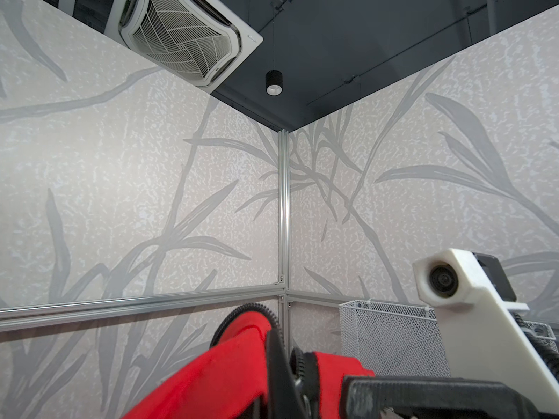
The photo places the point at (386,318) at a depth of 23.7 inches.
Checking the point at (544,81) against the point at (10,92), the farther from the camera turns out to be the point at (544,81).
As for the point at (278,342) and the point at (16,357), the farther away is the point at (16,357).
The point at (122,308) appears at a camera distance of 17.8 inches.
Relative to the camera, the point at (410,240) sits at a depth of 24.3 inches.
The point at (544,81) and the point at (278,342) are 28.5 inches apart.
